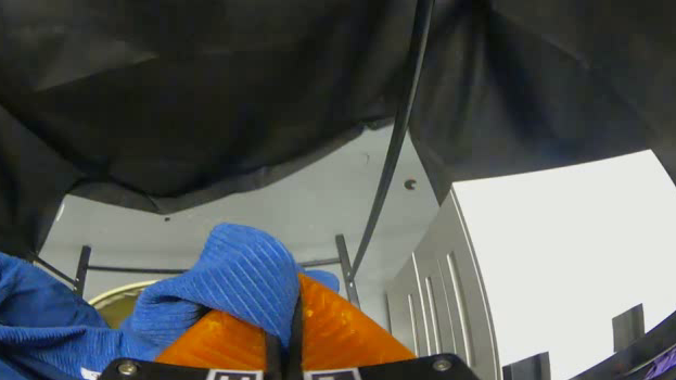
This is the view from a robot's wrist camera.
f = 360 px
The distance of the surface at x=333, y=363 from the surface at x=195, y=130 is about 107 cm.
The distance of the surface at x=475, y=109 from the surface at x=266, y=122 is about 75 cm.
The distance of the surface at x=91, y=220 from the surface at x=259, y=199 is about 63 cm.
